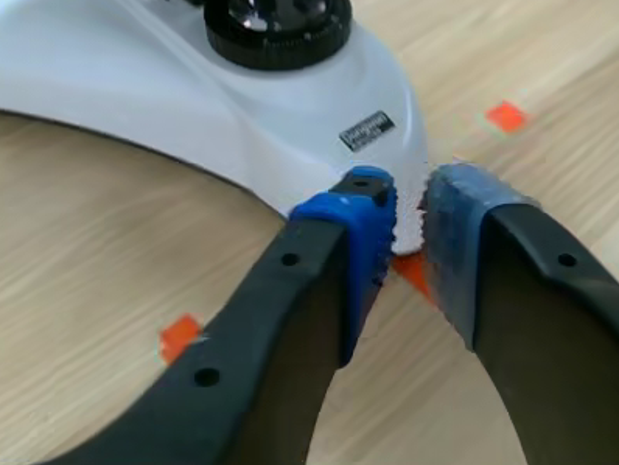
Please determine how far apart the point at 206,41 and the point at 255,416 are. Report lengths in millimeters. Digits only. 228
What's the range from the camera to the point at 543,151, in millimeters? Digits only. 320
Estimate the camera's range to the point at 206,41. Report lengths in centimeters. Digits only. 27
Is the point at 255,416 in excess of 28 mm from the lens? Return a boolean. true
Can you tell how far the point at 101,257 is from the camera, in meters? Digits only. 0.29
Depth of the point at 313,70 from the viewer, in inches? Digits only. 10
